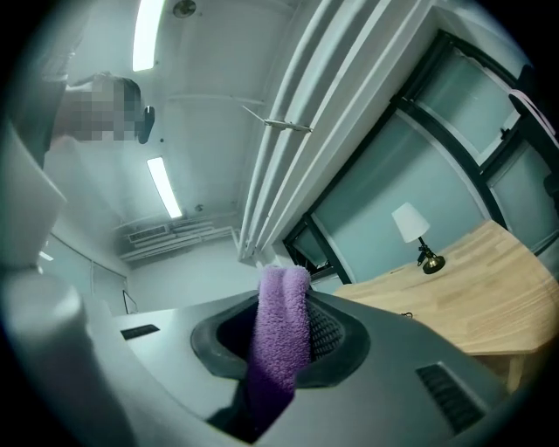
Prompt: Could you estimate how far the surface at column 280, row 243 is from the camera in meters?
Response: Close to 2.64 m.

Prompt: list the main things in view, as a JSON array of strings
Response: ["purple cloth", "table lamp", "wooden table", "windows", "ceiling lights", "ceiling pipes", "person with blurred face"]

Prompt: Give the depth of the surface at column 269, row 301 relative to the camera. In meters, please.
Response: Around 0.08 m.

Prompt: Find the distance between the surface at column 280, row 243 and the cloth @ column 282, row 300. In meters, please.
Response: I'd say 2.57 m.

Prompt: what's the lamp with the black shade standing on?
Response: The lamp's shade is actually white, and it stands on a light wooden table.

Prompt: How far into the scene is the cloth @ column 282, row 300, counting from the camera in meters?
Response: Roughly 0.08 m from the viewpoint.

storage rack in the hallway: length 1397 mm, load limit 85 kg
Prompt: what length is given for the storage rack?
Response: 1397 mm

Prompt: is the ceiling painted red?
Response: No, it's white.

